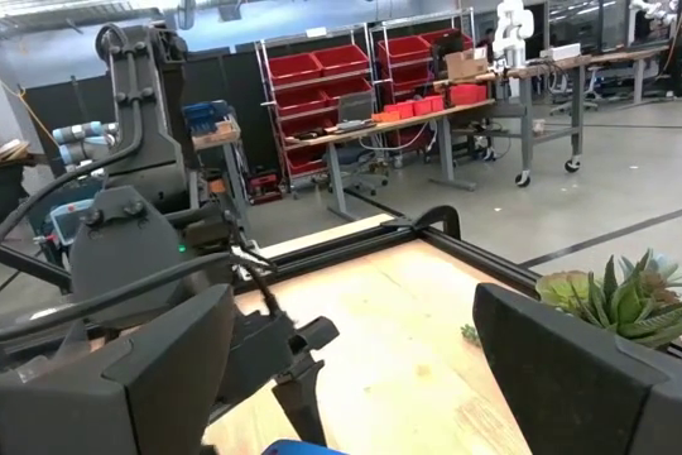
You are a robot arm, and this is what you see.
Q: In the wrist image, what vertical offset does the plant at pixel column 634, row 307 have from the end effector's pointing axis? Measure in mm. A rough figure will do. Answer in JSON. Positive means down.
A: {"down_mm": 106}
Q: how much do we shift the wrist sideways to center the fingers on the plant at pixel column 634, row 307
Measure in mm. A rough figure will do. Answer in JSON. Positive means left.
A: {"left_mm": -231}
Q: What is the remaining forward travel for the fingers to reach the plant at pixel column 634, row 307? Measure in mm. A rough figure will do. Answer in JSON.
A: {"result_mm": 167}
